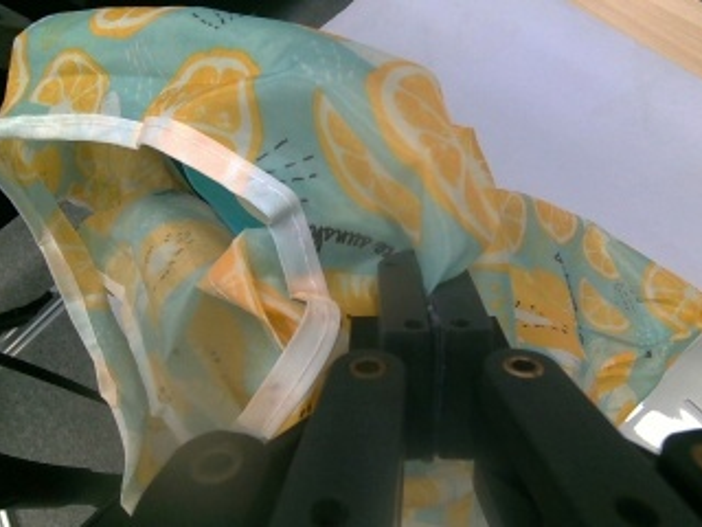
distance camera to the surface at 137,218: 6.0 in
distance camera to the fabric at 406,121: 5.0 in
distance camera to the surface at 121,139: 4.5 in
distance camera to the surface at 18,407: 52.5 in
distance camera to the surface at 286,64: 4.9 in
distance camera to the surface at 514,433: 2.4 in
